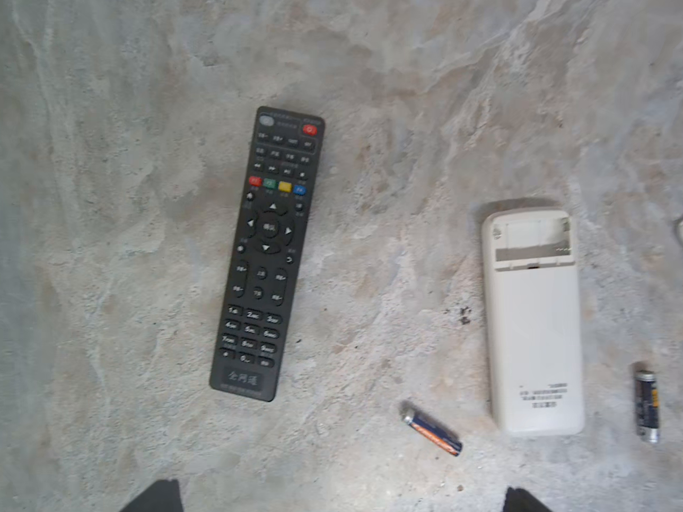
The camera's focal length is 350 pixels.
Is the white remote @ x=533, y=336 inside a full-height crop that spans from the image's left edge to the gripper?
No
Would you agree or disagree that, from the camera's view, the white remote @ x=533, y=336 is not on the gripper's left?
Agree
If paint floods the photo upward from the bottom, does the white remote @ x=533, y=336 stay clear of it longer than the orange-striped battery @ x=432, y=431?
Yes
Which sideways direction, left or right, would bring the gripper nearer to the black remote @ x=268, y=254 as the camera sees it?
Left
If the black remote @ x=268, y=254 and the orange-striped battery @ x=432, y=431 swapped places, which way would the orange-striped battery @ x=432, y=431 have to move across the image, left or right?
Left
